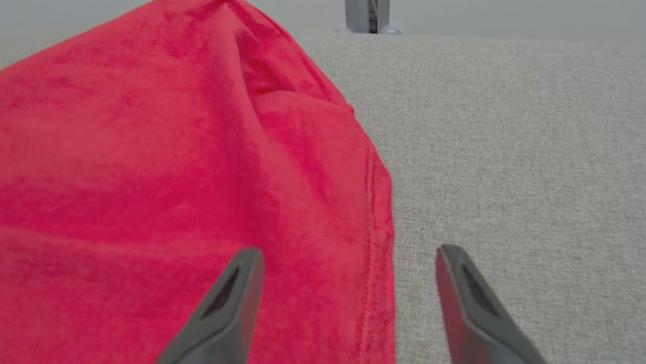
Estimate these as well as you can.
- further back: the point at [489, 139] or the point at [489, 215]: the point at [489, 139]
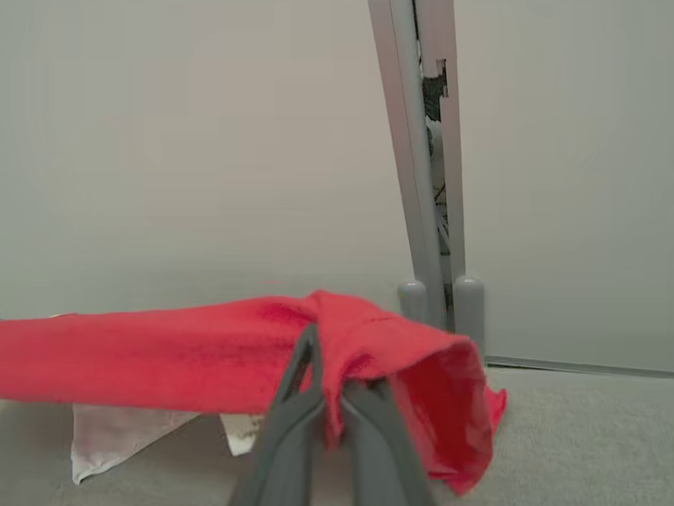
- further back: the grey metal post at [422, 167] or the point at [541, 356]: the point at [541, 356]
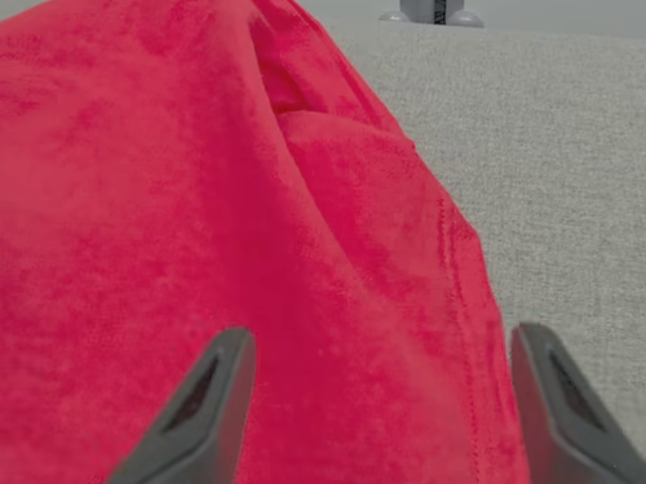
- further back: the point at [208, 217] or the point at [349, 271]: the point at [208, 217]
